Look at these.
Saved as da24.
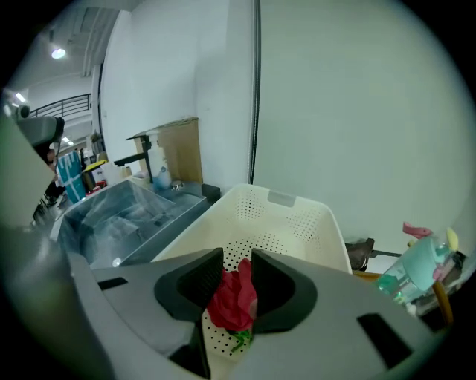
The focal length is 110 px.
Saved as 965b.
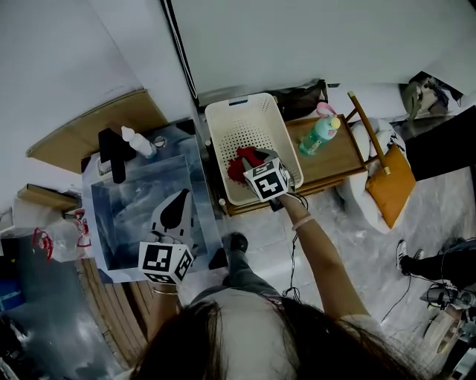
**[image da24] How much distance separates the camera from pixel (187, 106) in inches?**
Looks like 12.4 in.

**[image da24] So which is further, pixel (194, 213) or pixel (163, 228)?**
Pixel (194, 213) is the farther one.

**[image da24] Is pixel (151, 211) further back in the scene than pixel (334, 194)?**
nope

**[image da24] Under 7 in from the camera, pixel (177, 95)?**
nope

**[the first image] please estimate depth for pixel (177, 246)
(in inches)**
It's roughly 5.7 in from the lens.

